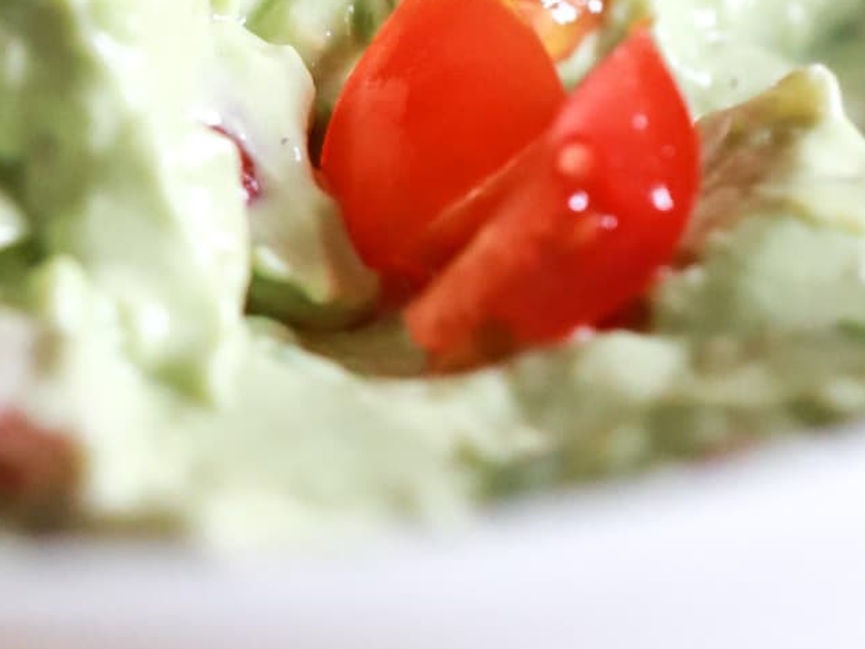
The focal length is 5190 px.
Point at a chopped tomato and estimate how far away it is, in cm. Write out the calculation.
Pixel: (569, 217)
Opposite edges: (443, 368), (679, 89)
Apparent span = √((679 - 443)² + (368 - 89)²) = 365 px
Physical span ≈ 2.6 cm
Depth = focal length × physical span / apparent span = 5190 × 2.6 / 365 = 37.0 cm
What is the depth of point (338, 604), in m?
0.31
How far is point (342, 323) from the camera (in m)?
0.38
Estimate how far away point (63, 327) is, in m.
0.35
